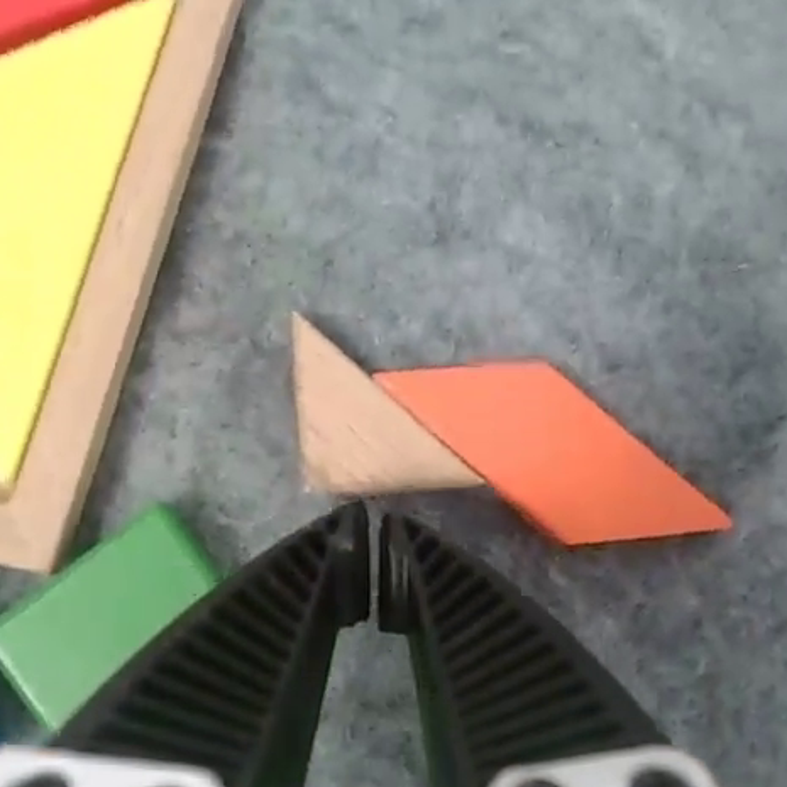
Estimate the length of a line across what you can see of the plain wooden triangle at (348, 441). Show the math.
True size ≈ 2.3 cm
Edge pixels: (306, 488), (390, 396)
Apparent size = √((390 - 306)² + (488 - 396)²) = 125 px
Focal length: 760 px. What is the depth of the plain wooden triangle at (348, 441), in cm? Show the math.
Distance = focal length × true size / apparent size = 760 × 2.3 / 125 = 14.0 cm
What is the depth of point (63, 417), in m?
0.130
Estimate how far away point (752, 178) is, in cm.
17.0
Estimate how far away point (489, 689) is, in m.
0.088
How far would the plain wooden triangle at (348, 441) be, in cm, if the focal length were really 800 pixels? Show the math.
Distance = focal length × true size / apparent size = 800 × 2.3 / 125 = 14.7 cm
